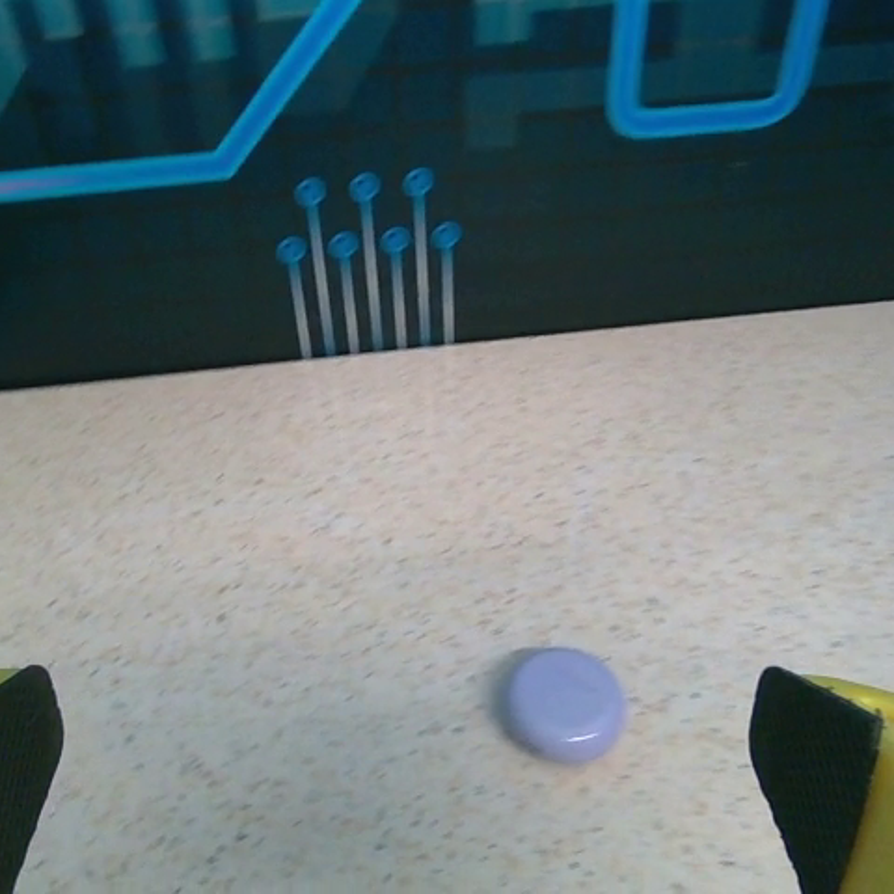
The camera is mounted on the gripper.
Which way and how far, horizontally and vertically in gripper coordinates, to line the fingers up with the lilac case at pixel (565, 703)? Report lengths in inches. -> 2.5 inches to the right / 5.9 inches down.
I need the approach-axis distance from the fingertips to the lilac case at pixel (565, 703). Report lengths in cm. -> 14.4 centimetres.
